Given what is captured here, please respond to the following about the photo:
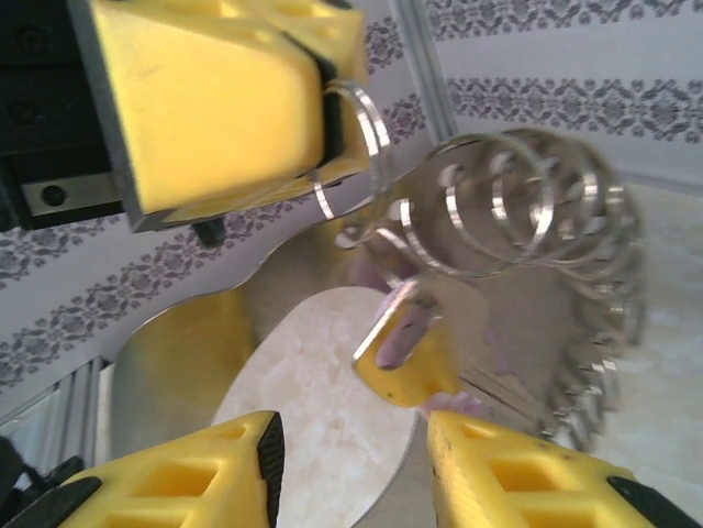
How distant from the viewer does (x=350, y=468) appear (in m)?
0.370

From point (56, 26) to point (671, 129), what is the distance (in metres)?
0.575

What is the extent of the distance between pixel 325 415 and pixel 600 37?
515mm

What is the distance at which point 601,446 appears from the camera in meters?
0.306

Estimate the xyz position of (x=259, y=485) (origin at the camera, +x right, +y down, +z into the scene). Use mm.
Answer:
(-17, 40, 80)

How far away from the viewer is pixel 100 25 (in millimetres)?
65

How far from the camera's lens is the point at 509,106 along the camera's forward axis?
0.669m

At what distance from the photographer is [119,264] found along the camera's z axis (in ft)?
2.183

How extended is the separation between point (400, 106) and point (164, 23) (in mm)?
772

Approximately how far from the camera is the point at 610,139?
1.803ft

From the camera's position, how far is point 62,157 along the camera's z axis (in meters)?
0.120

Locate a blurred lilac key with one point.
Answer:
(403, 340)

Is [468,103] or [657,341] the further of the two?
[468,103]

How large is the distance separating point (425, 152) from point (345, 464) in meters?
0.626

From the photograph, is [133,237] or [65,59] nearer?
[65,59]

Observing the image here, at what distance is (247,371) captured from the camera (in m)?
0.525

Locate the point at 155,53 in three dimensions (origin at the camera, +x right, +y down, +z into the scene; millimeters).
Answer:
(-30, -32, 64)

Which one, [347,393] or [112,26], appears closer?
[112,26]
